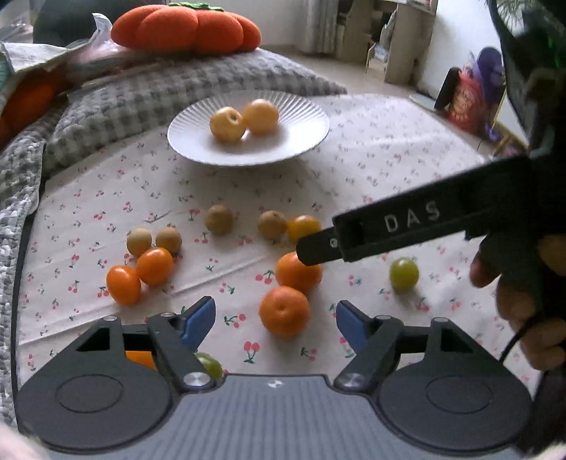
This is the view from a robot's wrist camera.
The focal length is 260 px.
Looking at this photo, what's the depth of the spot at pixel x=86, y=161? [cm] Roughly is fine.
About 34cm from the camera.
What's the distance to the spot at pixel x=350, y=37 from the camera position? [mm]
Estimated at 1778mm.
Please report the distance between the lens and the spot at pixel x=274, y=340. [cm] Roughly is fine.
The spot at pixel x=274, y=340 sits about 20cm away.
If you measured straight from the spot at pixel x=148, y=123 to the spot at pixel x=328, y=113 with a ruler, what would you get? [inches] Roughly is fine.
Close to 13in.
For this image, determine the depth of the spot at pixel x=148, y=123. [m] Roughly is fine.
I'd estimate 0.38m.
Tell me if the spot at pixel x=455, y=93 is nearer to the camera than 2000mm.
Yes
